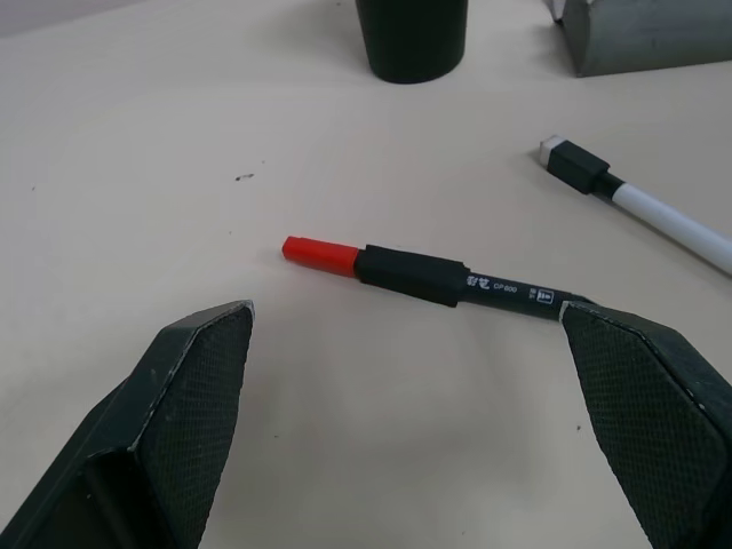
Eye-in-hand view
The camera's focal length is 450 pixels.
What depth does the camera see the surface at <342, 269> at?
Approximately 7.1 inches
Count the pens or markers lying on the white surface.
There are two.
depth from camera for the surface at <386, 410>
Approximately 5.6 inches
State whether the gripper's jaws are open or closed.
Open.
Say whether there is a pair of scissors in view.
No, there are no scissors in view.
Could you estimate how far the red-end marker at <429, 276> is from the camera?
Approximately 6.6 inches
